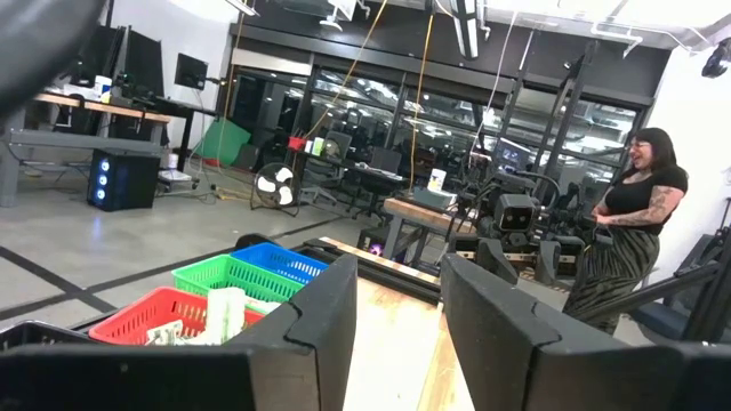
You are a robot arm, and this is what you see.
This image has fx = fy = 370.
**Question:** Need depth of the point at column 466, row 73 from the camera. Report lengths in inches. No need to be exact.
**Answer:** 155

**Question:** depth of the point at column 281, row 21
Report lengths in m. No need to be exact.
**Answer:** 4.67

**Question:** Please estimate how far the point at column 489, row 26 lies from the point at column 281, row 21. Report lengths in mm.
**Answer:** 2551

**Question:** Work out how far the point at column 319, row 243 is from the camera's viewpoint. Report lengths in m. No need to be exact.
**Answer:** 0.86

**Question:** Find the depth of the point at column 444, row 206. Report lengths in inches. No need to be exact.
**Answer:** 84

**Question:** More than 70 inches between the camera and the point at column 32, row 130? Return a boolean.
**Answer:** true

